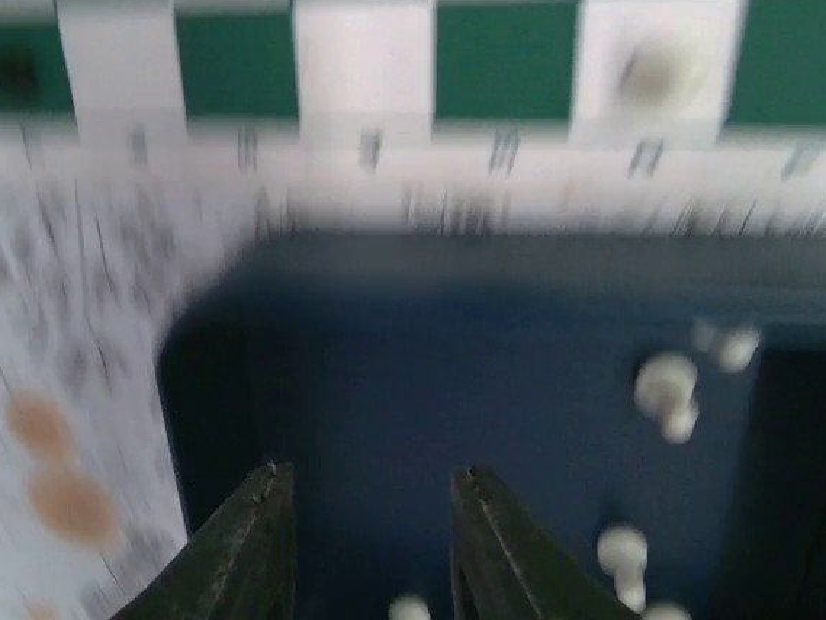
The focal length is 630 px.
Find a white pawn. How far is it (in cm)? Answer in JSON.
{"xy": [667, 379], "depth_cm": 18.7}
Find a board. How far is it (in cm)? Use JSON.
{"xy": [697, 57], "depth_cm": 15.5}
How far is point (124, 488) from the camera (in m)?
0.255
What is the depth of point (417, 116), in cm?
17.5
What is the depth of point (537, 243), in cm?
17.1
